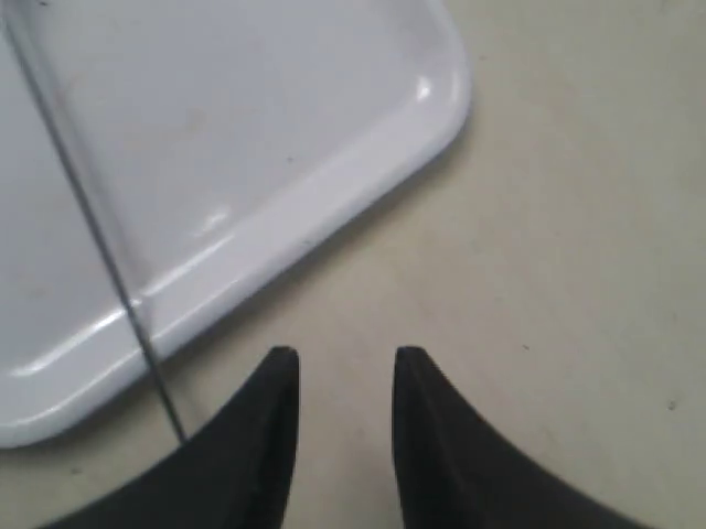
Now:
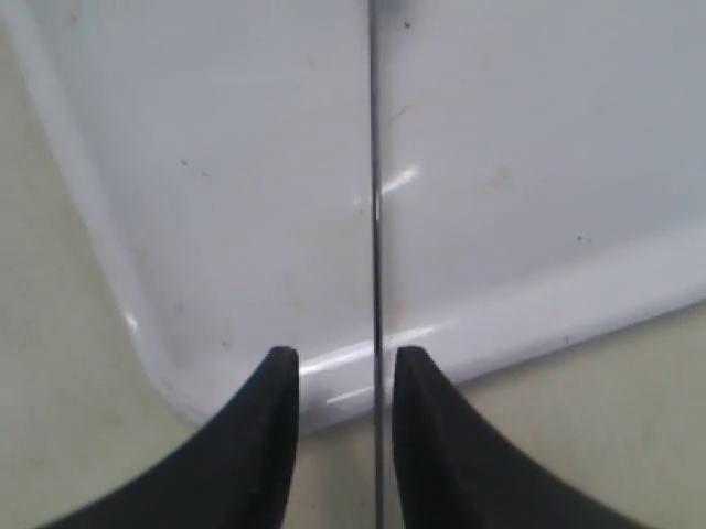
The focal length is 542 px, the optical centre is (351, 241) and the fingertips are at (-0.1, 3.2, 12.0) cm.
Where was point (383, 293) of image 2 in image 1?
[114, 255]
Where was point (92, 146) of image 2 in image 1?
out of view
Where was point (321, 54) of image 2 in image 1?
out of view
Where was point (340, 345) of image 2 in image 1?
[90, 319]
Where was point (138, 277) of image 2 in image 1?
out of view
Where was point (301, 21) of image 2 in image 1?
out of view
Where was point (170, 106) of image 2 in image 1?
out of view
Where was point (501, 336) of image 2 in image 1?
[248, 257]
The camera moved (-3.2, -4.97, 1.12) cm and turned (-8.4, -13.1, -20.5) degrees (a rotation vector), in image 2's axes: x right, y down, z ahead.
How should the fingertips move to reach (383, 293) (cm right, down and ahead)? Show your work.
In image 1: (114, 255)
Lens distortion: small
Without the rotation = (114, 255) rotated by (8.4, 13.1, 20.5) degrees = (269, 120)
Shift in y = 120 - 293 = -173 px
Pixels from centre = 120 - 241 = -121 px
Depth = (focal length * move down - pixels from centre * move ahead) / shift = (542 * (-4.97) - (-121) * 1.12) / (-173) = (-2693.74 - (-135.52)) / (-173) = -2558.22 / (-173) = 14.8 cm
Right of the camera = (x - centre x) * depth / focal length = (383 - 351) * 14.8 / 542 = 0.9 cm
Down from the camera = (y - centre y) * depth / focal length = (293 - 241) * 14.8 / 542 = 1.4 cm
Offset = (right, down, depth) - fingertips = (0.9, 1.4, 14.8) - (-0.1, 3.2, 12.0) = (1.0, -1.8, 2.8) cm
Between the fingers? no
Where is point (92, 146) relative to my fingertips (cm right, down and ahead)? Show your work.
In image 1: out of view, so can't triangulate
Depth: about 13.4 cm
Right of the camera = (x - centre x) * depth / focal length = (92 - 351) * 13.4 / 542 = -6.4 cm
Down from the camera = (y - centre y) * depth / focal length = (146 - 241) * 13.4 / 542 = -2.3 cm
Offset = (right, down, depth) - fingertips = (-6.4, -2.3, 13.4) - (-0.1, 3.2, 12.0) = (-6.3, -5.5, 1.4) cm
Between the fingers? no
